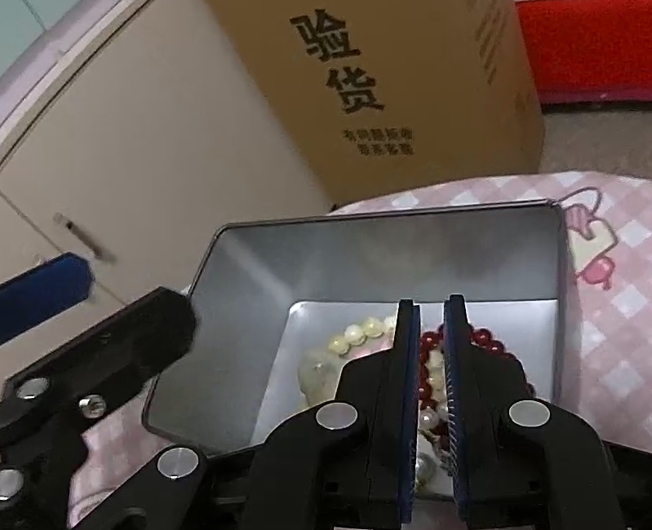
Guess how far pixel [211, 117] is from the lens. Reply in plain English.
The z-distance from the camera to pixel [211, 117] is 902 millimeters.
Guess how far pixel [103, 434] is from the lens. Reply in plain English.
The z-distance from the camera to pixel [103, 434] is 281 millimeters.
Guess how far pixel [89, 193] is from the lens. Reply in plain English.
The z-distance from the camera to pixel [89, 193] is 723 millimeters.
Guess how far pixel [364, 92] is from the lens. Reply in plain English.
The z-distance from the camera to pixel [364, 92] is 854 millimeters.
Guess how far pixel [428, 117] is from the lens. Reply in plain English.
The z-distance from the camera to pixel [428, 117] is 846 millimeters.
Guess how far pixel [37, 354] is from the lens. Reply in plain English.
The z-distance from the camera to pixel [37, 354] is 660 millimeters.
